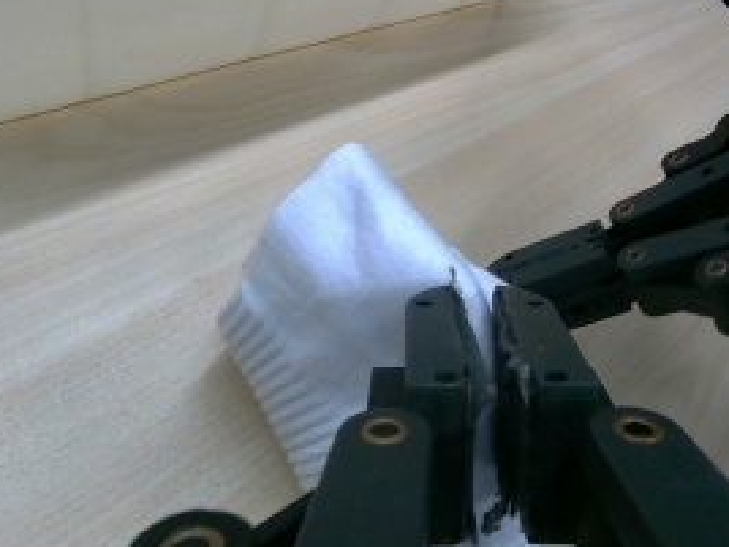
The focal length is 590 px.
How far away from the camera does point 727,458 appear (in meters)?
0.210

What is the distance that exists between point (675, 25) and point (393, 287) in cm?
37.4

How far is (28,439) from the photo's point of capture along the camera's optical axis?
0.140 m

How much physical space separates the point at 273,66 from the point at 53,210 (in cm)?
9.4

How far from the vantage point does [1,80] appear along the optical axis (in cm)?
15.7

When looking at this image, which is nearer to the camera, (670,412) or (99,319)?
(99,319)

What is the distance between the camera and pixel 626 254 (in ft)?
0.497

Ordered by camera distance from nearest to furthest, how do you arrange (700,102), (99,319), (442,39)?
(99,319) < (442,39) < (700,102)

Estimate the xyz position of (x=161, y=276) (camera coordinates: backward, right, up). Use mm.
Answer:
(-169, -55, -1)

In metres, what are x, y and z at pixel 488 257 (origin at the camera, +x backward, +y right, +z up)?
(-0.215, 0.046, 0.006)

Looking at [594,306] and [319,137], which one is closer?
[594,306]

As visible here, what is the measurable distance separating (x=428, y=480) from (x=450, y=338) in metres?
0.028

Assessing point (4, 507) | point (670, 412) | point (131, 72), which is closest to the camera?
point (4, 507)

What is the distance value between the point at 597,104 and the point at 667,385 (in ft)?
0.489

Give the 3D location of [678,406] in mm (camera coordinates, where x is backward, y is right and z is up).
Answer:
(-214, 121, -51)

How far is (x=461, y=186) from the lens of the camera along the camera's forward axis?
22.8 centimetres

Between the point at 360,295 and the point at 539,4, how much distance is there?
10.92 inches

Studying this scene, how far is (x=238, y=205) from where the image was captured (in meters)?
0.188

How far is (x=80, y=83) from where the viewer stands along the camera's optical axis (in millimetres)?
174

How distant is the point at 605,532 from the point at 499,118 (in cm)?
21.7

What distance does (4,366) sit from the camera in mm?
145

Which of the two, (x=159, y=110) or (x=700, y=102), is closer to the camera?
(x=159, y=110)

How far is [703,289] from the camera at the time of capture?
0.133 metres
